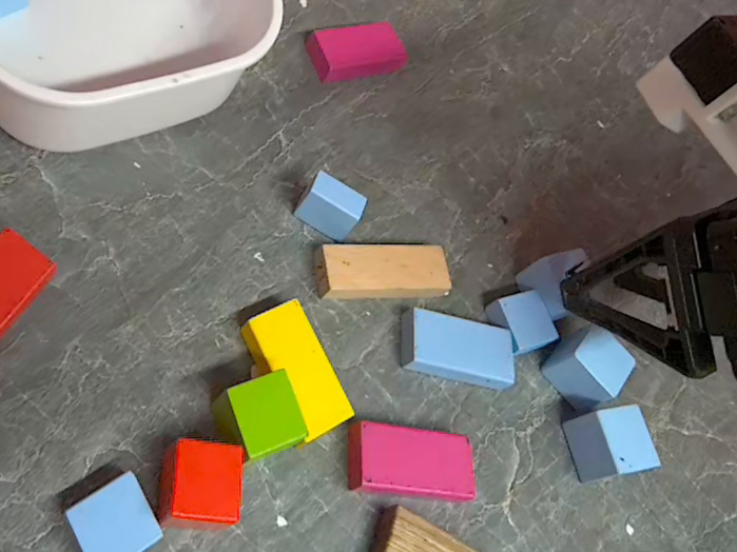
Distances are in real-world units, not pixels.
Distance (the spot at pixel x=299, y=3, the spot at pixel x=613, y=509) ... 33.6 cm
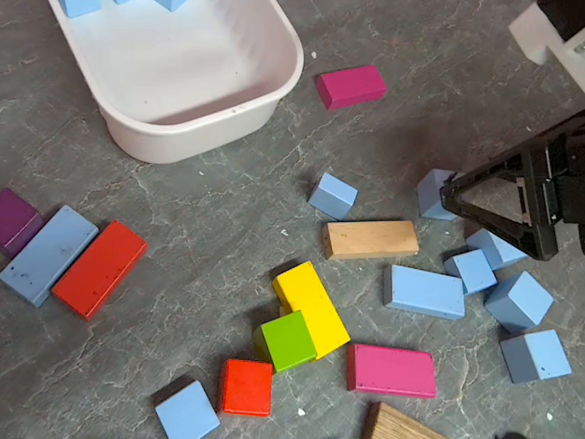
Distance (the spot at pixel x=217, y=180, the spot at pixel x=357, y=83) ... 16.4 cm
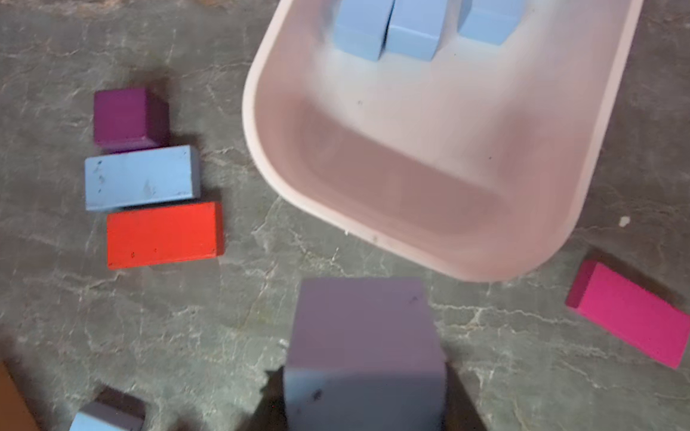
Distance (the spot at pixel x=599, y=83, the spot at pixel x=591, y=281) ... 10.4 cm
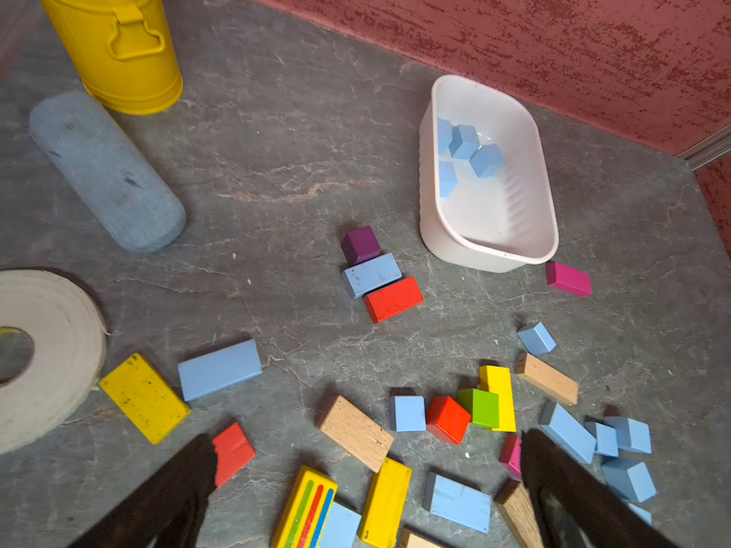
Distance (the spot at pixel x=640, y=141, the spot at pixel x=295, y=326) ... 82.8 cm
